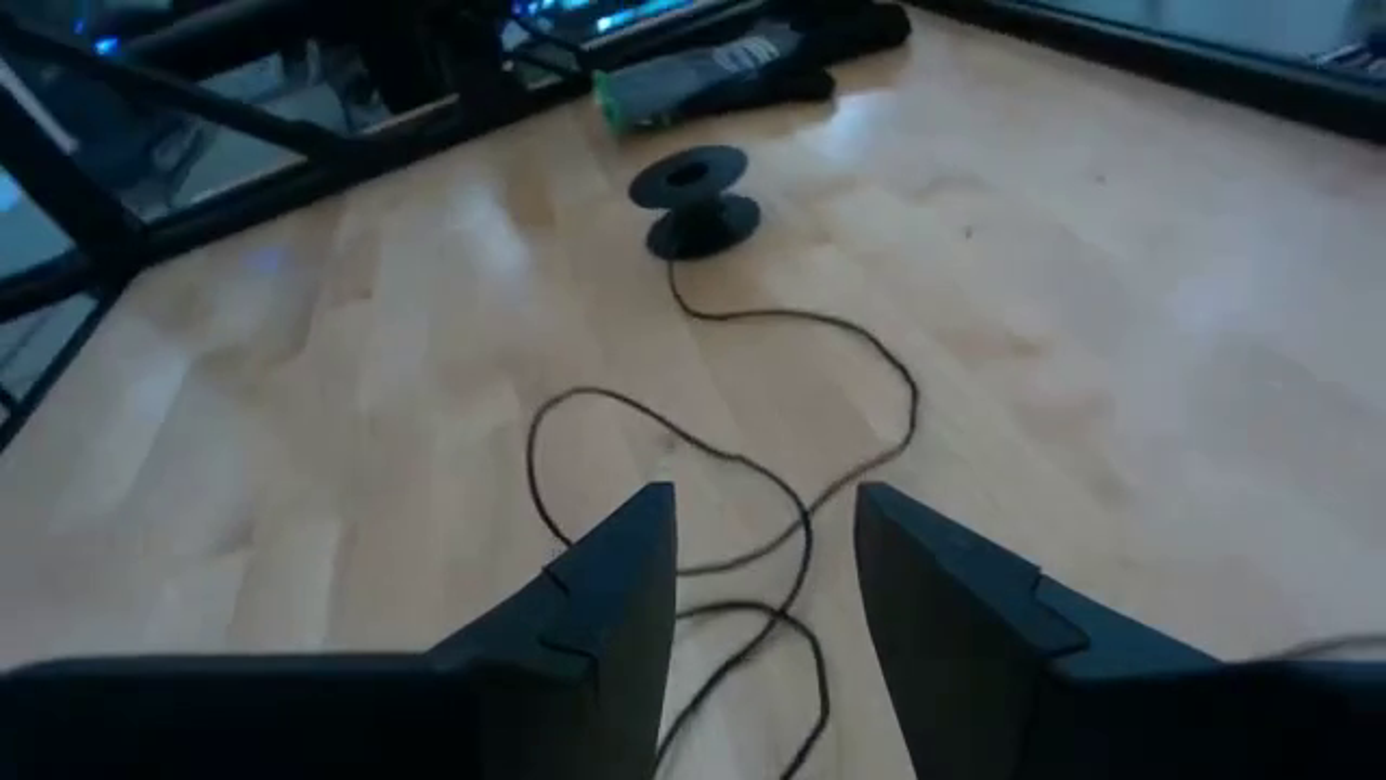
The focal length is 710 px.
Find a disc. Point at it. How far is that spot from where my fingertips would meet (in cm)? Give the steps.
Where the fingertips would meet: at (768, 514), depth ≈ 10.9 cm
Disc: at (694, 196), depth ≈ 36.6 cm
Forward = object depth − fingertip depth = 36.6 − 10.9 = 25.7 cm
Right of the fingertips ≈ -1.3 cm
Down from the fingertips ≈ -12.1 cm
Distance = √(forward² + right² + down²) = √(25.7² + (-1.3)² + (-12.1)²) = 28.4 cm
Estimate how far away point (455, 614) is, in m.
0.243
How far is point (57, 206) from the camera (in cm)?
58.1
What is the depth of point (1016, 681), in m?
0.062
